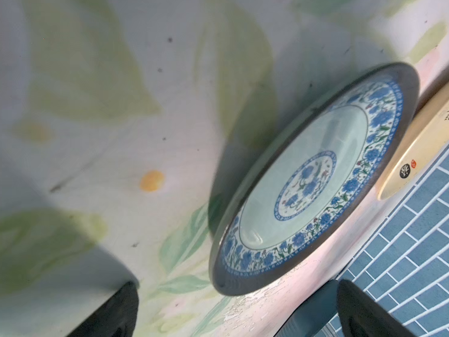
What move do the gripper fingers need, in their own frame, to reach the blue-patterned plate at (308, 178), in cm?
Right by 4.6 cm; up by 2.3 cm; forward by 5.2 cm.
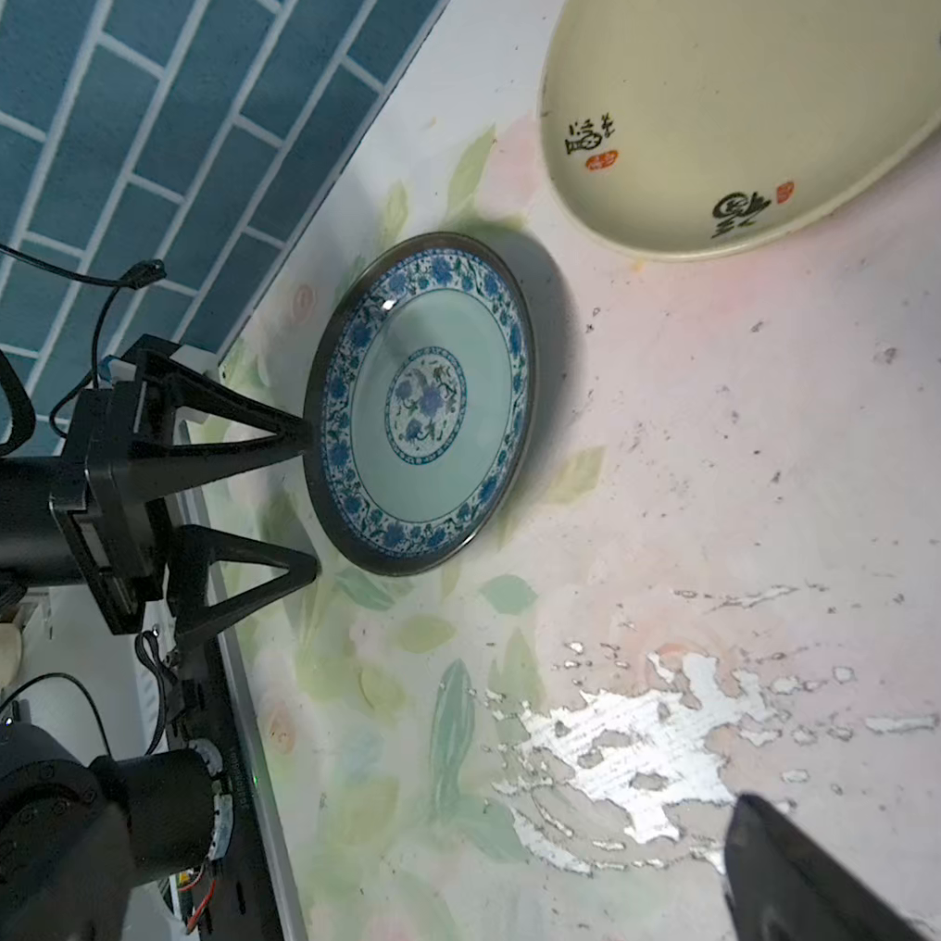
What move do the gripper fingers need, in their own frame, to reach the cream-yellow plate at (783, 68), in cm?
Right by 12.3 cm; up by 10.6 cm; forward by 17.8 cm.
